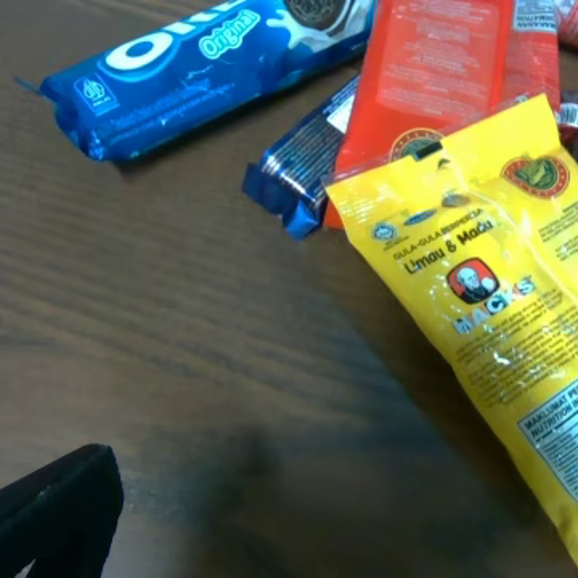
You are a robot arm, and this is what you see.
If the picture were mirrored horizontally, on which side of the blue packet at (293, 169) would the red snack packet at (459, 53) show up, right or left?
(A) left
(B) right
(A) left
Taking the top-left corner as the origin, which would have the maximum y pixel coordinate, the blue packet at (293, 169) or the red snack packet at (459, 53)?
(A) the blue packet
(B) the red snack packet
(A) the blue packet
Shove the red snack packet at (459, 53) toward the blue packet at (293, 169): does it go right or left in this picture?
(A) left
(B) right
(A) left
